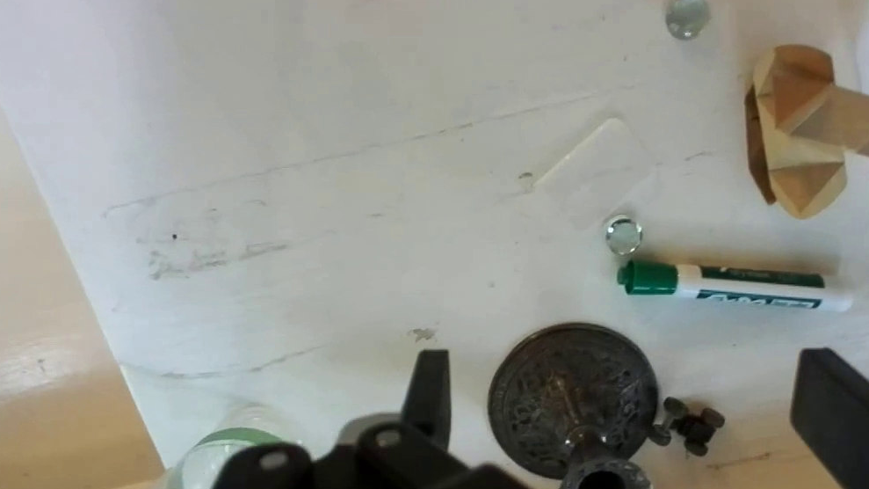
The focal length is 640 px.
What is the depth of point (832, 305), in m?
0.324
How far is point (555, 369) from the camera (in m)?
0.339
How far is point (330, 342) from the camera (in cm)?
33.8
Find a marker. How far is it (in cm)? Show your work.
Position in the image: (786, 289)
Edge pixels: (617, 276), (850, 294)
Size in the image = sqrt((850 - 617)**2 + (294 - 276)**2) = 234 px
Physical size ~ 11.6 cm
Distance from the camera = focal length * physical size / size in the image = 640 * 11.6 / 234 = 31.7 cm
